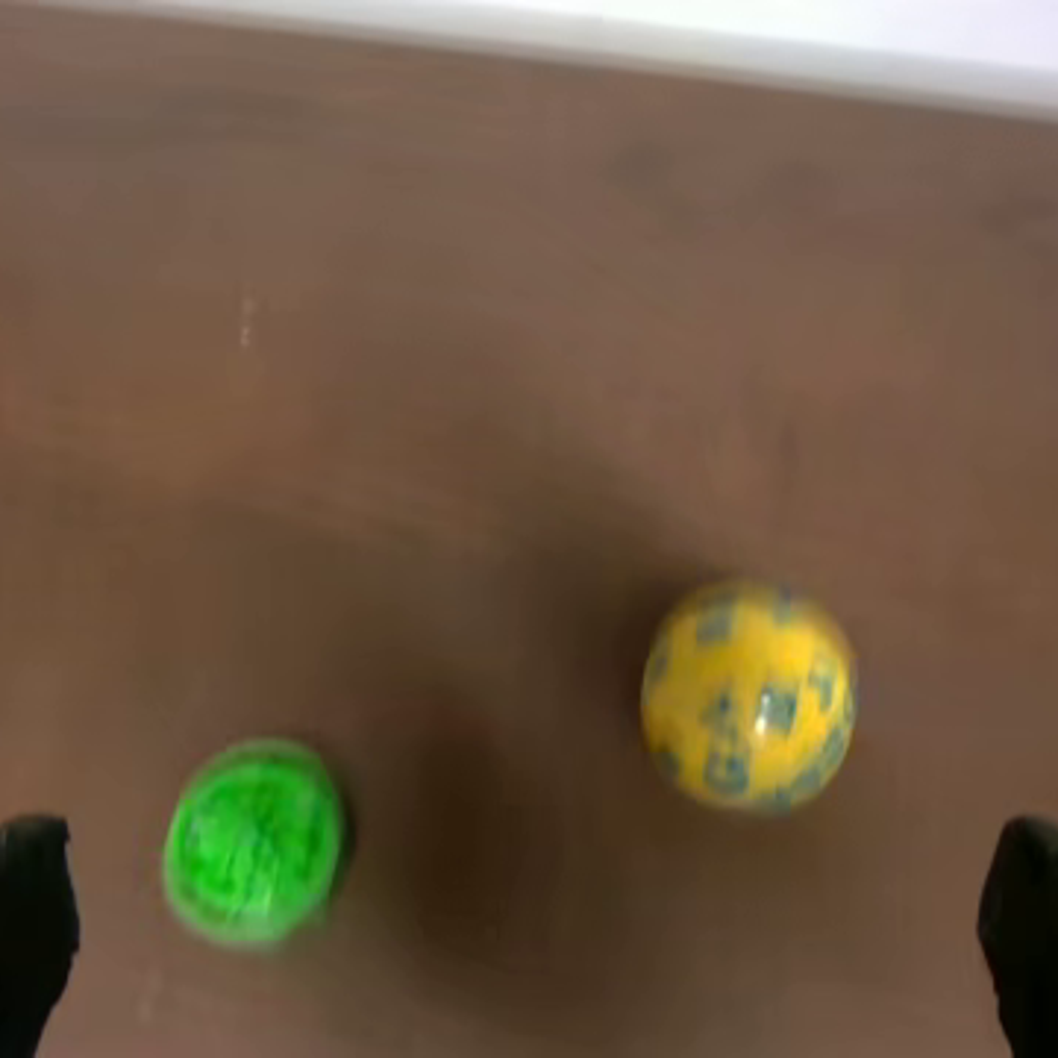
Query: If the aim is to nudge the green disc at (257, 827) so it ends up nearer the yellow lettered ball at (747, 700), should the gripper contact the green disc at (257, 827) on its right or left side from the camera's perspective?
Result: left
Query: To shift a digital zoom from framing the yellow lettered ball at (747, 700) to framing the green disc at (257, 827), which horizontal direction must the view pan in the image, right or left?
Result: left
